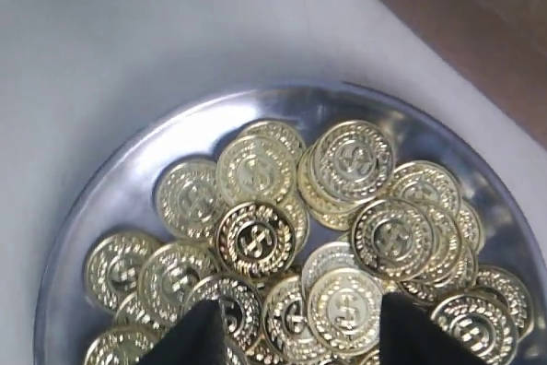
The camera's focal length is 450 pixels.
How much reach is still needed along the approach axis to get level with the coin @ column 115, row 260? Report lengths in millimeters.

71

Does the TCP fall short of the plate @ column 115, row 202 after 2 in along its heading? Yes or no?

Yes

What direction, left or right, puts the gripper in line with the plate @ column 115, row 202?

left

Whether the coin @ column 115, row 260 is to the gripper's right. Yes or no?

No

